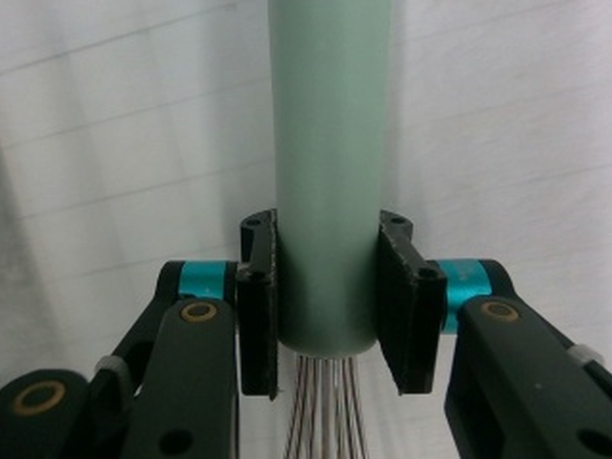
Quick one: the surface at (129, 272) or the surface at (415, 291), which is farther out from the camera?
Options: the surface at (129, 272) | the surface at (415, 291)
Answer: the surface at (129, 272)
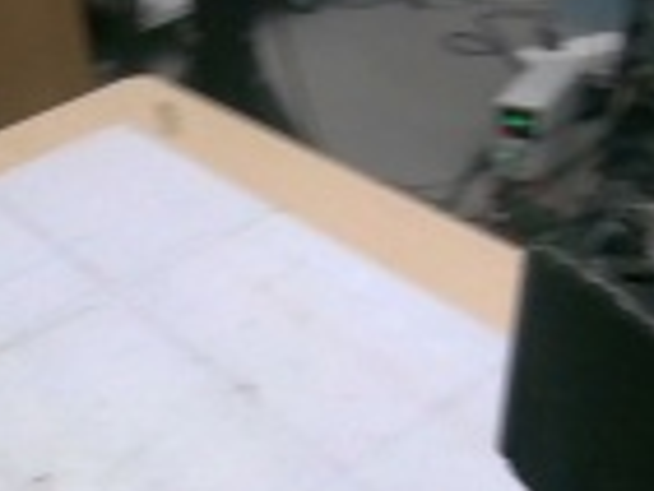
Quick one: the surface at (71, 81) or the surface at (586, 289), which is farther out from the camera?
Options: the surface at (71, 81) | the surface at (586, 289)
Answer: the surface at (71, 81)
